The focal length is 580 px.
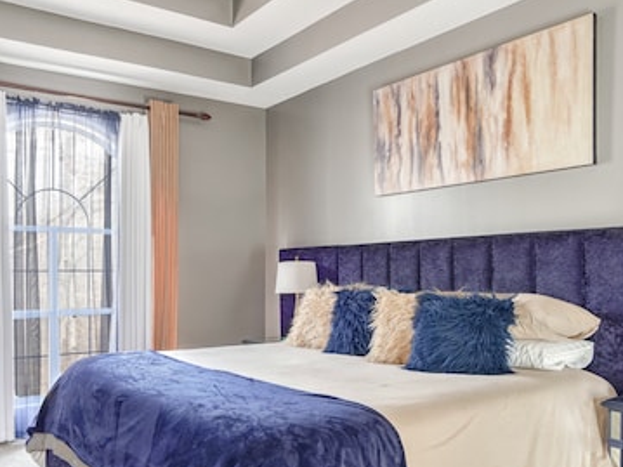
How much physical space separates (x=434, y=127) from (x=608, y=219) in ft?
3.93

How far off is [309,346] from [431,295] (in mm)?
950

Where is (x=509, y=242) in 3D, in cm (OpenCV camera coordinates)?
(107, 5, 330)

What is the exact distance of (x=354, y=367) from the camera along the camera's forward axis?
2.92 meters

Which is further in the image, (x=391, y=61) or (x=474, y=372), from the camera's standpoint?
(x=391, y=61)

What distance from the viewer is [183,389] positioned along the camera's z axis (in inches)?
88.3

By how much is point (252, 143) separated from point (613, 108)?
3.05 meters

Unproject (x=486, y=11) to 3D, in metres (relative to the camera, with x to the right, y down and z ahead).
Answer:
(0.99, -1.27, 3.49)

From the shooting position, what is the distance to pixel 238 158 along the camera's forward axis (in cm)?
519

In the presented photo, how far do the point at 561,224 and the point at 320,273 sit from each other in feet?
6.13

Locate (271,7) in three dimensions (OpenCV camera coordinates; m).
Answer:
(-0.27, -1.47, 3.81)

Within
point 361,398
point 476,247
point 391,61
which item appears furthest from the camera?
point 391,61

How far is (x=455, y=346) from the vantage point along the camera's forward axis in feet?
9.00

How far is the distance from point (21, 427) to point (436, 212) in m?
3.22

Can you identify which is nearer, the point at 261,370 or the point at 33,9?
the point at 261,370

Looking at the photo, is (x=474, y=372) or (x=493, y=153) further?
(x=493, y=153)

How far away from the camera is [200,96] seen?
4.93 metres

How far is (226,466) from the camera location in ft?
5.24

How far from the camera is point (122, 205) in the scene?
4.39 metres

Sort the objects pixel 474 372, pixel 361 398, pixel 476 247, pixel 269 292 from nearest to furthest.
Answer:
1. pixel 361 398
2. pixel 474 372
3. pixel 476 247
4. pixel 269 292

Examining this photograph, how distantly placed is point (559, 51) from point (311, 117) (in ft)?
6.96

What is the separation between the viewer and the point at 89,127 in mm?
4322

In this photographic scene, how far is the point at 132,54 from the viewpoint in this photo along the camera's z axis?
4056mm
